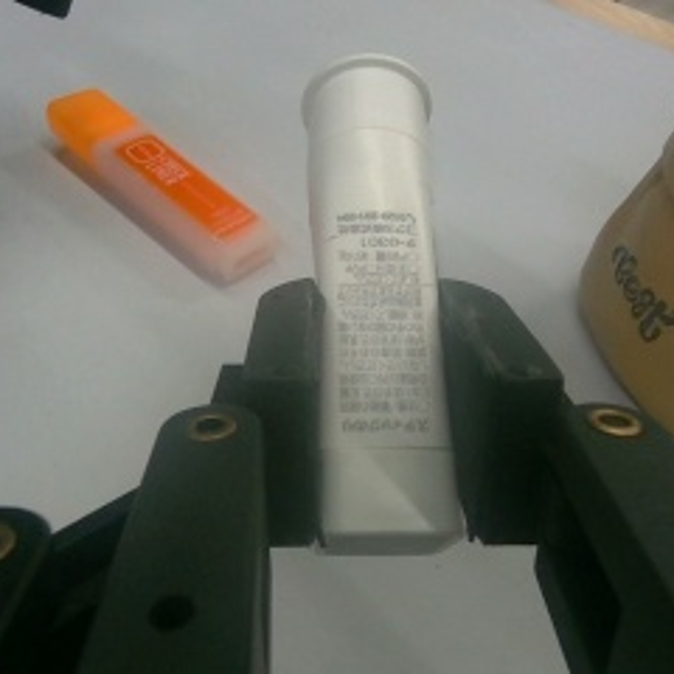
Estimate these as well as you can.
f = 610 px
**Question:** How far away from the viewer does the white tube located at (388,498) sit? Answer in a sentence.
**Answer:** In camera coordinates, the white tube located at (388,498) has a depth of 0.080 meters.

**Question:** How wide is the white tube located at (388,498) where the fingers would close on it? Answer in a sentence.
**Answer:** Side to side, the width of the white tube located at (388,498) is about 0.016 meters.

